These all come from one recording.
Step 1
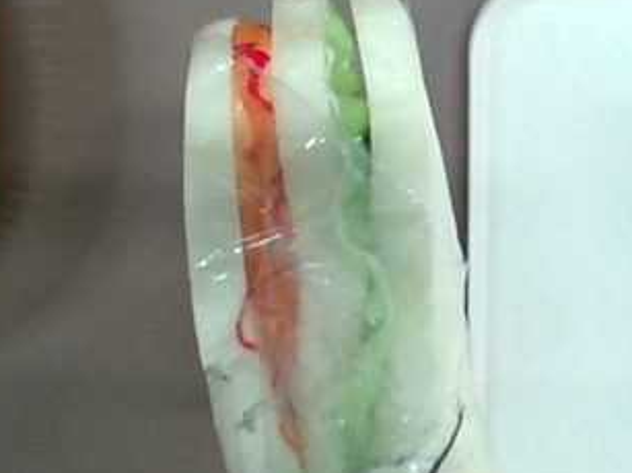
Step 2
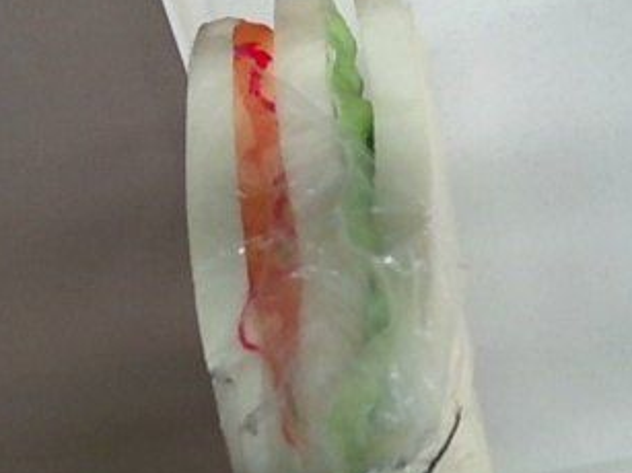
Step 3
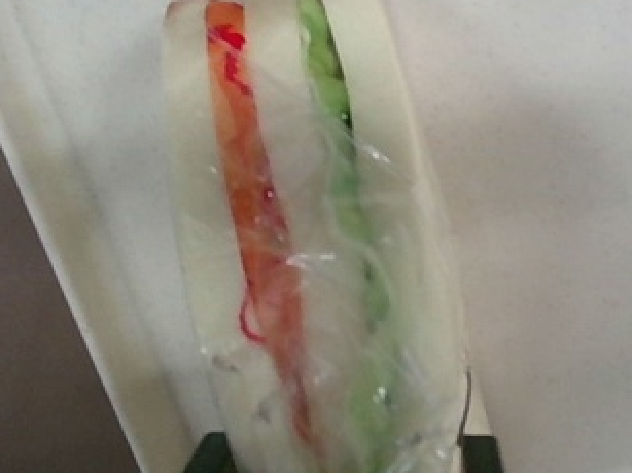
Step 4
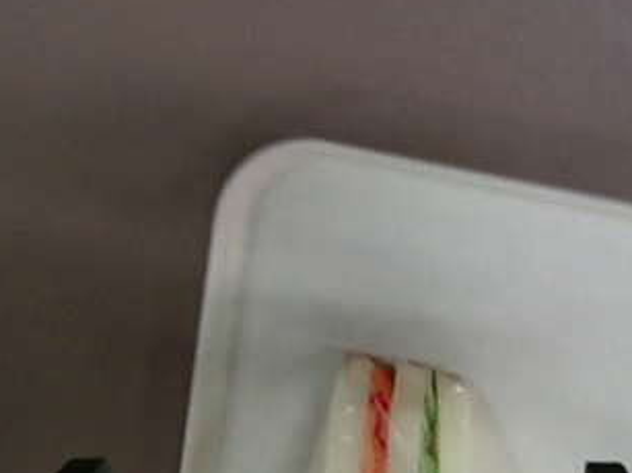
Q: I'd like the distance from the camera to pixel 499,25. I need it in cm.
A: Approximately 26.1cm
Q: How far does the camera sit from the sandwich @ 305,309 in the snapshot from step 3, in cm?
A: Approximately 13.7cm
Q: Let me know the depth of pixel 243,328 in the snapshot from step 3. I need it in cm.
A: Approximately 14.0cm
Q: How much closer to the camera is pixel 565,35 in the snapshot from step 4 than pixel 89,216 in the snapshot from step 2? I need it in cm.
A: 6.2cm
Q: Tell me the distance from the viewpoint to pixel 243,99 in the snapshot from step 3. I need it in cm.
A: Approximately 14.3cm
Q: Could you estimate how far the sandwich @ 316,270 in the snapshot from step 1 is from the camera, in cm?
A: Approximately 13.3cm
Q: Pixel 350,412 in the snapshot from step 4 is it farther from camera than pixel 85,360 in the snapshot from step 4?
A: No
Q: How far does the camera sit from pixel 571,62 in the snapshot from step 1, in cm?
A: Approximately 33.8cm
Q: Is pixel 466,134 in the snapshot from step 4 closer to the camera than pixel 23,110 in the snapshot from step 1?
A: Yes
